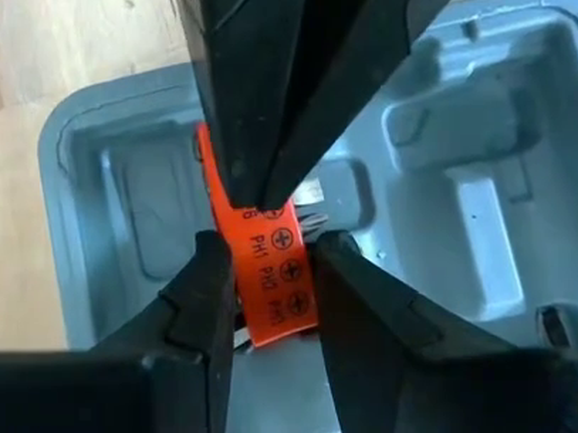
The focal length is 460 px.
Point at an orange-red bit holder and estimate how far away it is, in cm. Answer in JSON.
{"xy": [267, 280], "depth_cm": 9.5}
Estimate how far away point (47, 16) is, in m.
0.120
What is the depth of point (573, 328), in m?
0.103
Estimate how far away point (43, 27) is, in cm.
12.0
